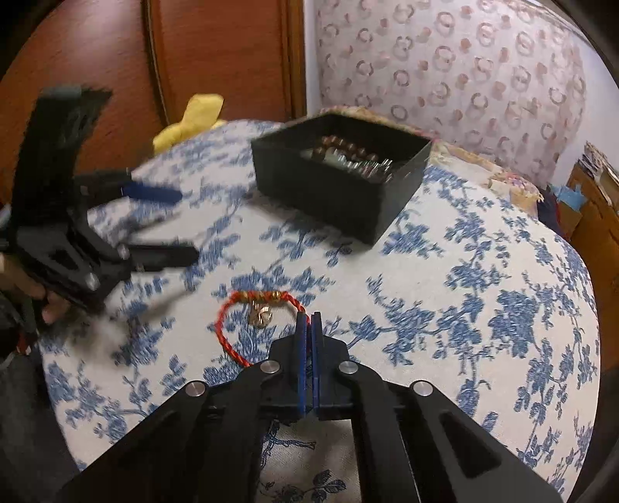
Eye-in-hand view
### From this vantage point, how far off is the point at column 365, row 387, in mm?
about 67 millimetres

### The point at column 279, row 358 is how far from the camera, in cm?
about 8.8 centimetres

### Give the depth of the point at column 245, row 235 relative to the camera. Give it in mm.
about 191 millimetres

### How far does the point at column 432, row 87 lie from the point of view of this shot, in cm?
about 128.7 centimetres

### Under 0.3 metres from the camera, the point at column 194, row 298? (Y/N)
Y

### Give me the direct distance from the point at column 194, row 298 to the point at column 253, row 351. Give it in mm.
about 59 millimetres

